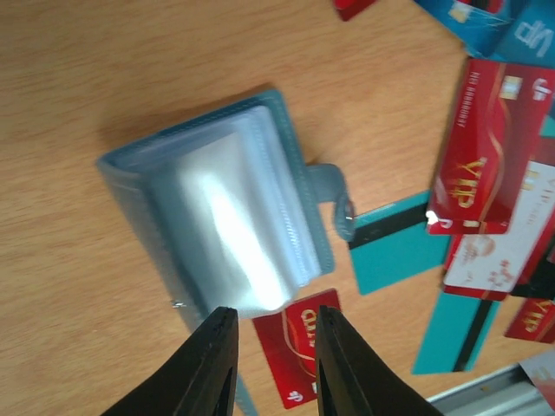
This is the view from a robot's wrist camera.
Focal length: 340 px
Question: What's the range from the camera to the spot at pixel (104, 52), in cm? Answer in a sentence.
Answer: The spot at pixel (104, 52) sits about 13.7 cm away.

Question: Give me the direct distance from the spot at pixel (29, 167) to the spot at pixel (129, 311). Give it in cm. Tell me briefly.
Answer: Somewhere around 8.6 cm.

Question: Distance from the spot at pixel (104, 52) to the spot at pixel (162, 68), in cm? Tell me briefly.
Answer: ~2.3 cm

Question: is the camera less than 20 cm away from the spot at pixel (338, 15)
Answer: yes

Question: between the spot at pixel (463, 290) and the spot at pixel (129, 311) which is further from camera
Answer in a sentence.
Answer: The farther one is the spot at pixel (463, 290).

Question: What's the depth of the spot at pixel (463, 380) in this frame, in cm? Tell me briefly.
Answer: 25.9 cm, roughly.

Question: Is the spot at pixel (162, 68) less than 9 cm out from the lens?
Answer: no

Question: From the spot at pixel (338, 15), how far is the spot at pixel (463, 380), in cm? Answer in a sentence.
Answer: That's roughly 27.2 cm.

